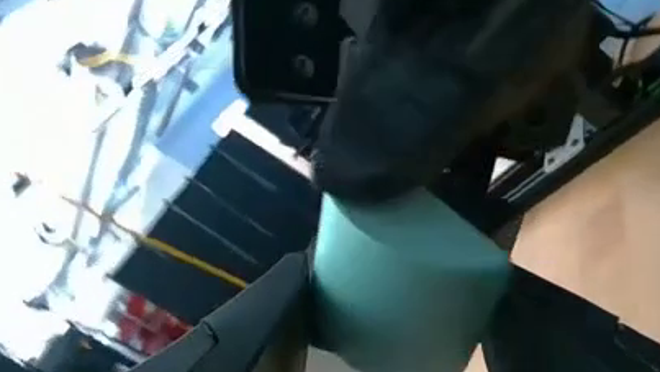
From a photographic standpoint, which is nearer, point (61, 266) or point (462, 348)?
point (462, 348)

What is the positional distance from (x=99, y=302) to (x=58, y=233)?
52.8cm

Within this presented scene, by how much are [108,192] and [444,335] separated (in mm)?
4061

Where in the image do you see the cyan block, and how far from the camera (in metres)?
[410, 285], 0.082 metres

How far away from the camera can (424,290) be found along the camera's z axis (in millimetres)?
82

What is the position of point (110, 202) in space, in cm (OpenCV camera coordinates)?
(-154.9, 11.7, 382.8)

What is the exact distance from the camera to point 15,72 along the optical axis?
3.483 meters

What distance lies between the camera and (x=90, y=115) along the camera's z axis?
12.506ft

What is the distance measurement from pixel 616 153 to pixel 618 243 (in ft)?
0.375

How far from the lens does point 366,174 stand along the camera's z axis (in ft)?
0.278

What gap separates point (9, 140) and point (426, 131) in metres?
4.034

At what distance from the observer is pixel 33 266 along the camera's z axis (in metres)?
3.535

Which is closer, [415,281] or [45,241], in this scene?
[415,281]

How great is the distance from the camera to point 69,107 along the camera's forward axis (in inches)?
147.89

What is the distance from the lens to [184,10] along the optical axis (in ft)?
13.200

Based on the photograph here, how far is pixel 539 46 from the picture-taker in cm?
10.5

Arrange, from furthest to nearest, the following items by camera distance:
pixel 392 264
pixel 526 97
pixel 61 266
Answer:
pixel 61 266, pixel 526 97, pixel 392 264

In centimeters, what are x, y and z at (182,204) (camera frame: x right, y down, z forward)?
(-103.8, 12.8, 381.4)
